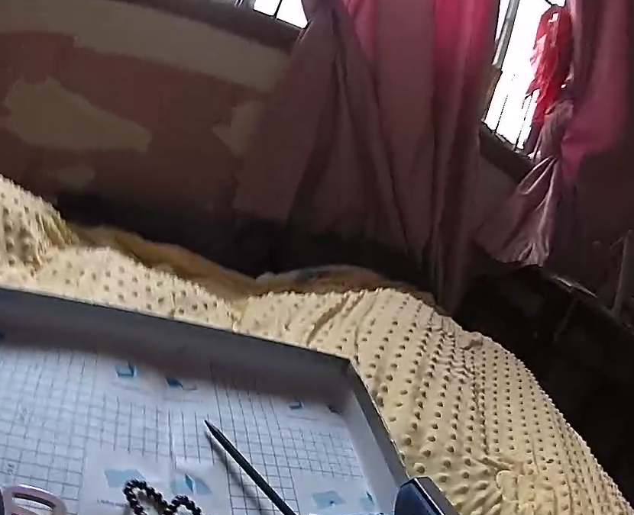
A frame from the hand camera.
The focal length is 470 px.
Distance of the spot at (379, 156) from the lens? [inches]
That's 46.6 inches.
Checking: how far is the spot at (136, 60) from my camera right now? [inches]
Roughly 39.7 inches.
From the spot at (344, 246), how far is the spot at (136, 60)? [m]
They're about 0.698 metres apart.
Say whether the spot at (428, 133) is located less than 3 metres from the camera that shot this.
yes
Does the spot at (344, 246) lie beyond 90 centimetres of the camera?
yes
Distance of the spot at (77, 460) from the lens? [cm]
23.8 centimetres, roughly.
